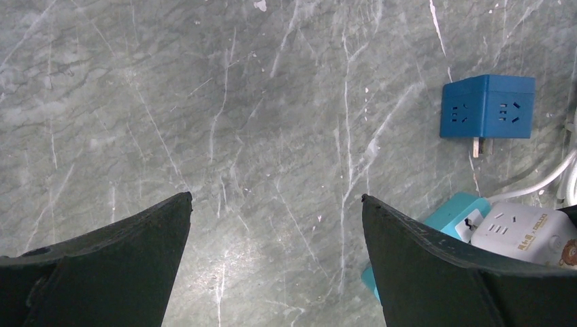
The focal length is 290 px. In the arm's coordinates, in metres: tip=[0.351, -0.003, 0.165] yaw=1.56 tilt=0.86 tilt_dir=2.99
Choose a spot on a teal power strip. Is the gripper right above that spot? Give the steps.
Teal power strip: pixel (465, 204)
Spot straight below the gripper: (256, 176)
Error right in the image ≈ 0.225 m
Error up in the image ≈ -0.030 m
Image right, in the arm's axes = (cos(yaw), sin(yaw)) = (cos(1.56), sin(1.56)) = (0.011, 1.000)
Image up, in the arm's axes = (-sin(yaw), cos(yaw)) = (-1.000, 0.011)
Move = error right * image right + error up * image up = 0.225 * (0.011, 1.000) + (-0.030) * (-1.000, 0.011) = (0.032, 0.225) m
Target = tip + move = (0.351, -0.003) + (0.032, 0.225) = (0.383, 0.222) m
Distance to move = sqrt(0.032^2 + 0.225^2) = 0.227 m
Lined up (within 0.02 m)? 0.227 >= 0.02, so no
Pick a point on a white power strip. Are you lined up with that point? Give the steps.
White power strip: pixel (527, 233)
Spot straight below the gripper: (256, 176)
Error right in the image ≈ 0.222 m
Error up in the image ≈ -0.041 m
Image right, in the arm's axes = (cos(yaw), sin(yaw)) = (cos(1.56), sin(1.56)) = (0.011, 1.000)
Image up, in the arm's axes = (-sin(yaw), cos(yaw)) = (-1.000, 0.011)
Move = error right * image right + error up * image up = 0.222 * (0.011, 1.000) + (-0.041) * (-1.000, 0.011) = (0.043, 0.222) m
Target = tip + move = (0.351, -0.003) + (0.043, 0.222) = (0.394, 0.219) m
Distance to move = sqrt(0.043^2 + 0.222^2) = 0.226 m
Lined up (within 0.02 m)? 0.226 >= 0.02, so no
